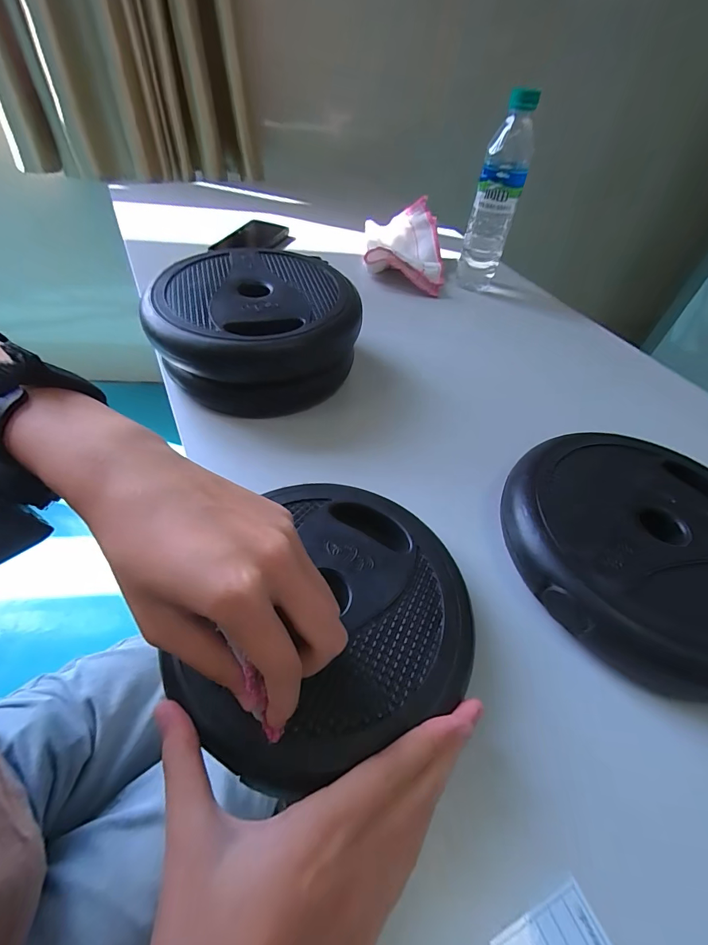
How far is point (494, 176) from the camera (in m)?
0.520
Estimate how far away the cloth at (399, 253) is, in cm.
63.2
